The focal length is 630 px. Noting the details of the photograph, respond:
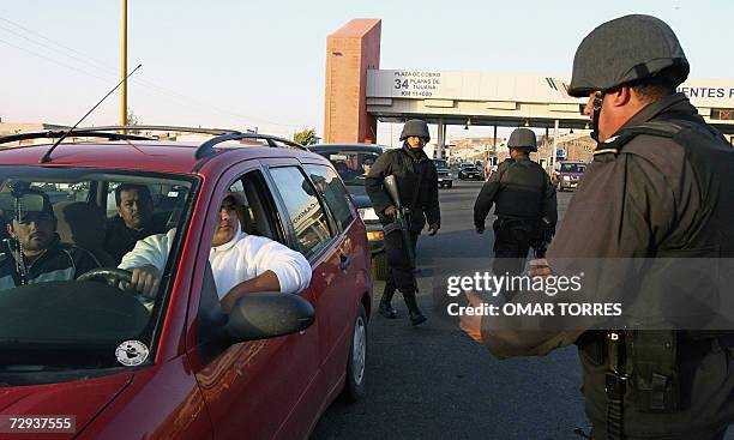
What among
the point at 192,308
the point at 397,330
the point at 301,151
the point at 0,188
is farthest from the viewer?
the point at 397,330

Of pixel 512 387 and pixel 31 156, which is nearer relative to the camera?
pixel 31 156

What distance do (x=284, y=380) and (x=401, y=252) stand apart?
3.33 m

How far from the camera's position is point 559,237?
63.3 inches

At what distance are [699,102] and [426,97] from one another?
16348mm

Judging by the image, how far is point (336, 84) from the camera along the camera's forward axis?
35.4m

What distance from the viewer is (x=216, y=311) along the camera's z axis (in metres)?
2.07

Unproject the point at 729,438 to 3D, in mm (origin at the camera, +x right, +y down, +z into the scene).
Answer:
(2091, 1258, 3609)

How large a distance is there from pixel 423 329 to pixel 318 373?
9.57 feet

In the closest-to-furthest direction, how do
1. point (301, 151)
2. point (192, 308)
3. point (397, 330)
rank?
point (192, 308) → point (301, 151) → point (397, 330)

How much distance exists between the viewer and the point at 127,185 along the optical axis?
2438 millimetres

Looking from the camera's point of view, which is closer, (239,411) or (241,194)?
(239,411)

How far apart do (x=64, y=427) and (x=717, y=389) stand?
5.40ft

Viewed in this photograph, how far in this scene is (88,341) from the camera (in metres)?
1.84

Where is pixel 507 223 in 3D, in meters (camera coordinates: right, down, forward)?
(1.29, 0.03, 5.71)

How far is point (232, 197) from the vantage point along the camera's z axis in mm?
2682

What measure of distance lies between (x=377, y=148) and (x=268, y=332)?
7597 mm

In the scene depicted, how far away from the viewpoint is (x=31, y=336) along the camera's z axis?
1842 millimetres

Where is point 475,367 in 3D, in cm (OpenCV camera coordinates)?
(83, 113, 480)

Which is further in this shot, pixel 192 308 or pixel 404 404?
pixel 404 404

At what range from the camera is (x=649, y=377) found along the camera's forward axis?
1.59 metres

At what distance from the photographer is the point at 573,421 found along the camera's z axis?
3.80 meters

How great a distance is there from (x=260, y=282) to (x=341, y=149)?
691 cm
